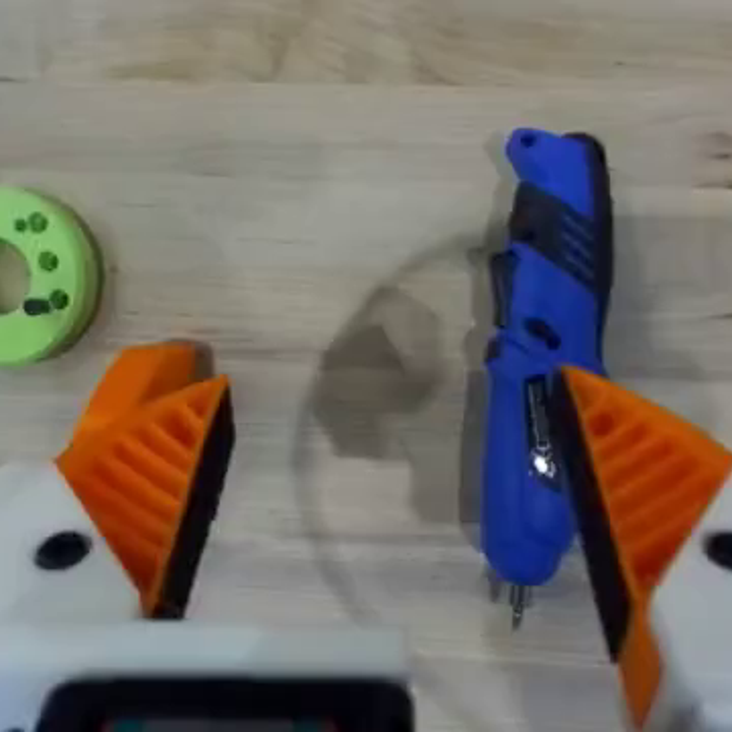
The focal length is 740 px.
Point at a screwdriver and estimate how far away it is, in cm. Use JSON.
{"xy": [543, 346], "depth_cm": 32.5}
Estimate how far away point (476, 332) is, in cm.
36.8
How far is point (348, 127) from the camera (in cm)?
36.6
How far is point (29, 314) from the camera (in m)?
0.36
